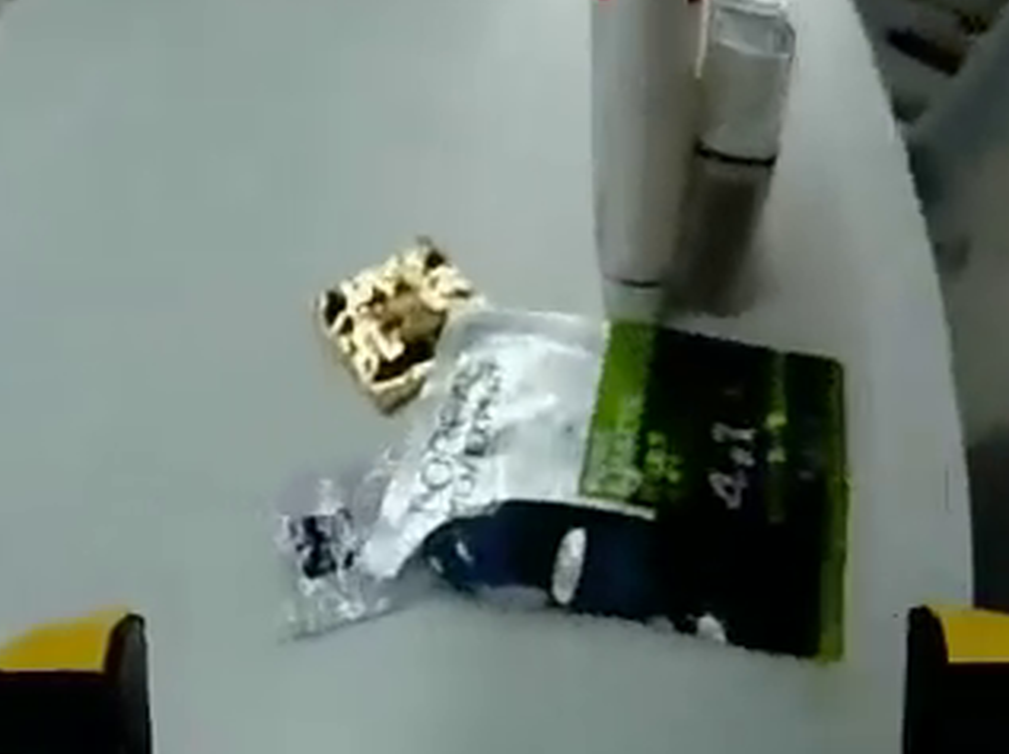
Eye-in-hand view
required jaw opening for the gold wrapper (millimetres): 64
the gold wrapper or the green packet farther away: gold wrapper
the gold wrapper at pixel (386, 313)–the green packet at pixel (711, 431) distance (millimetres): 138
